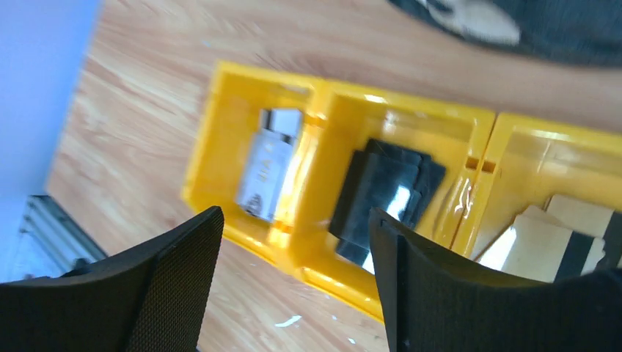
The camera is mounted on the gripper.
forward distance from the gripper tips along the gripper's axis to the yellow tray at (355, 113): 5.4 inches
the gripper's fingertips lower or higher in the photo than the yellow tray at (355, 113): lower
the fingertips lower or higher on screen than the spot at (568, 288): higher
